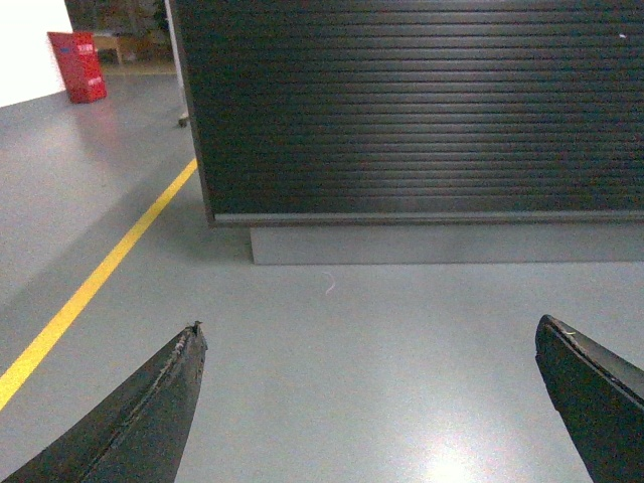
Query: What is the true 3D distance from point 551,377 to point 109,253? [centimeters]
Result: About 145.5cm apart.
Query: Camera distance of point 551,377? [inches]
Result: I'd estimate 3.7in.
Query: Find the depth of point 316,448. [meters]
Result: Estimated at 0.720m.
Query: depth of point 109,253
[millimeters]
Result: Estimated at 1323mm.
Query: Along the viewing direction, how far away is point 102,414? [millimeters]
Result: Its depth is about 73mm.
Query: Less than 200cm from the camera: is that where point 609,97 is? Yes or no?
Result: yes
